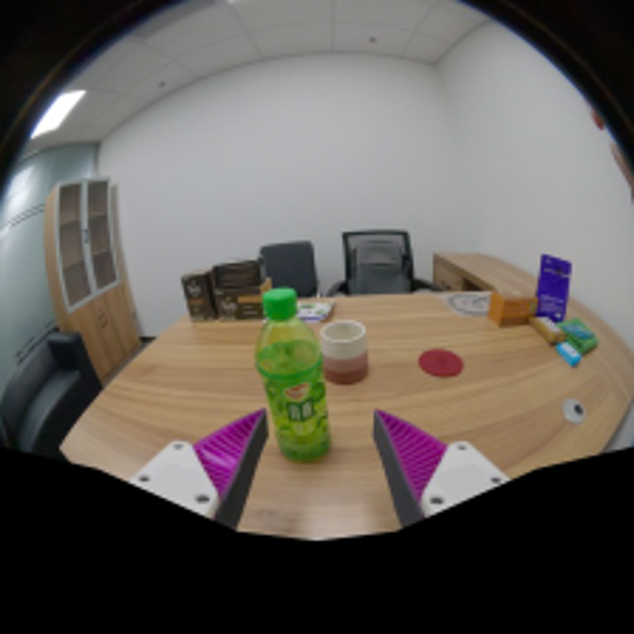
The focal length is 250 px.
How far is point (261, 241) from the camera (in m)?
1.748
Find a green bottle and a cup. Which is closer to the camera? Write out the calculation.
Green bottle: pixel (292, 377), depth ≈ 19.5 cm
Cup: pixel (346, 352), depth ≈ 35.2 cm
Compare the depths: 19.5 < 35.2
Closer to the camera: green bottle
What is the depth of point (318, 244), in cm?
172.4
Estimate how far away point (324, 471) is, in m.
0.235
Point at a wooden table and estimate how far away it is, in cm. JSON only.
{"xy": [171, 397], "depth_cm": 36.7}
